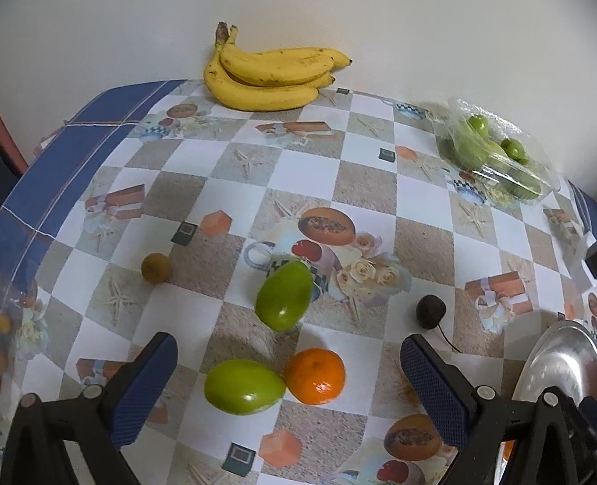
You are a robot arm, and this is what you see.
I'm trying to tell which is farther from the camera, the spot at x=325, y=210 or the spot at x=365, y=446.
spot at x=325, y=210
Range to the spot at x=261, y=313 (cm)? Leave out the unit.
18.1
For the spot at x=234, y=123 and the spot at x=250, y=433, whose distance to the camera is larger?
spot at x=234, y=123
Depth to the spot at x=389, y=162, please. [cm] Leave out the unit.
30.2
From where this photo was taken, how far away is the spot at x=374, y=215 (cm)? Leave out the unit.
26.0
